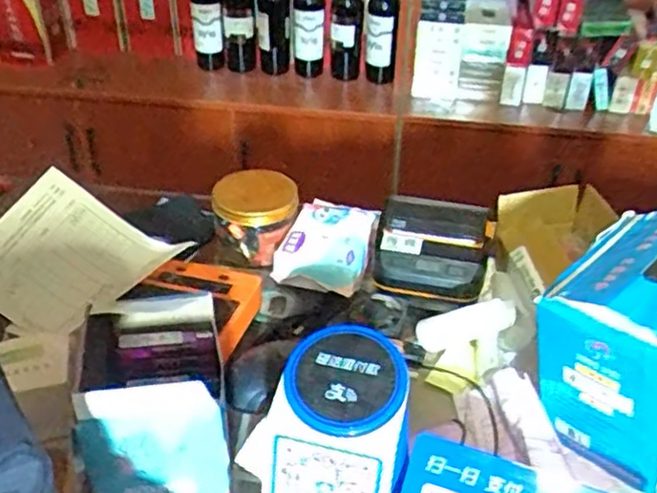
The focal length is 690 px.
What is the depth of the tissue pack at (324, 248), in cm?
67.6
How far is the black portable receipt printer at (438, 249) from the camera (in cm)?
66.0
